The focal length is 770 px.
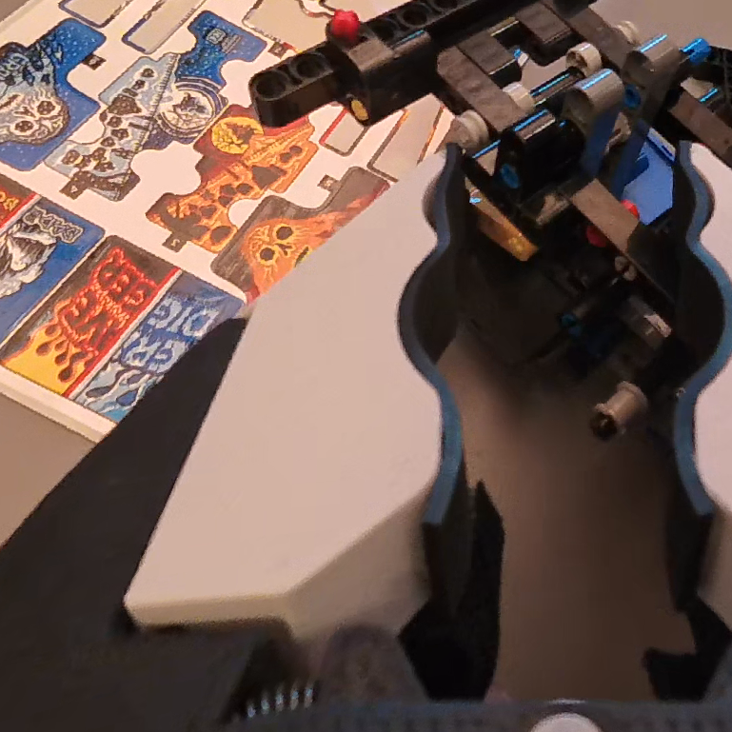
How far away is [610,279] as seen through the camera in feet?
0.430

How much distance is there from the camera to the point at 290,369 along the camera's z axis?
0.300 ft

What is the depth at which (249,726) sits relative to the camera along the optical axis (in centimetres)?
6.0

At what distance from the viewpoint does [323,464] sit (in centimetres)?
8.0

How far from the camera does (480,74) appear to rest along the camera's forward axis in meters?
0.129
